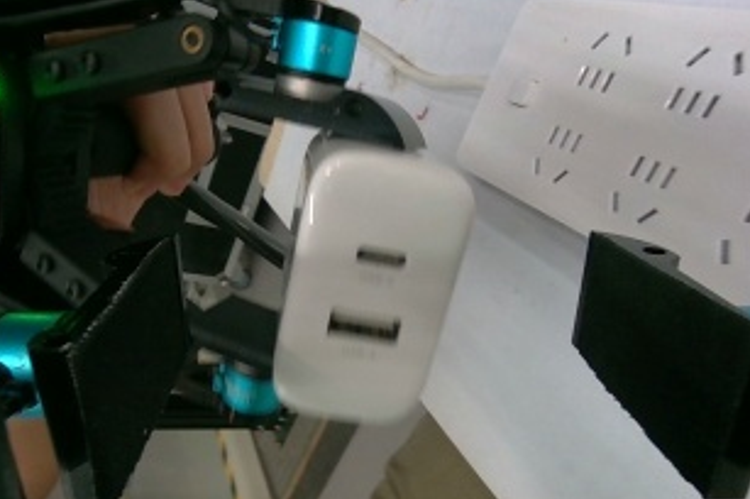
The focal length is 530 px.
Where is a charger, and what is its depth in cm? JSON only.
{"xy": [384, 216], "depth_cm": 9.9}
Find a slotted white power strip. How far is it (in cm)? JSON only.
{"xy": [658, 125], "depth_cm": 18.6}
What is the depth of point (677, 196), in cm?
17.6
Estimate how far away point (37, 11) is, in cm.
11.7
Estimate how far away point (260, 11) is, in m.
0.120
